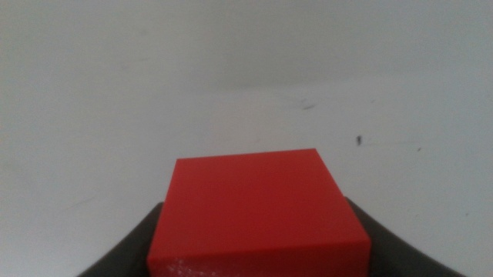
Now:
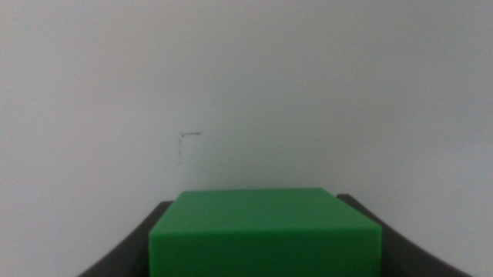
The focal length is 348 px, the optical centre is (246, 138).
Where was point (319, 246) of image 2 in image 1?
moved
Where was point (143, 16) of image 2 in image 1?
out of view
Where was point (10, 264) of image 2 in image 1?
out of view
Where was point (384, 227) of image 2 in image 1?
on the gripper
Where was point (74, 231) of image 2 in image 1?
out of view
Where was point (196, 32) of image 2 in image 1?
out of view
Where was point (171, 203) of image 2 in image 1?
on the gripper
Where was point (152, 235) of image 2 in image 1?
on the gripper
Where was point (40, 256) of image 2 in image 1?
out of view
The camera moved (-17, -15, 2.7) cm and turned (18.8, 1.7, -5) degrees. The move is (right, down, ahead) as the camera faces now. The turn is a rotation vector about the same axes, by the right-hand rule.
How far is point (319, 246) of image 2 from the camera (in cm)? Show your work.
Match in image 1: it moved, so can't triangulate
Depth ≈ 8.8 cm
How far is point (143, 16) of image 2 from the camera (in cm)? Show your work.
Match in image 1: out of view, so can't triangulate
Depth ≈ 14.3 cm
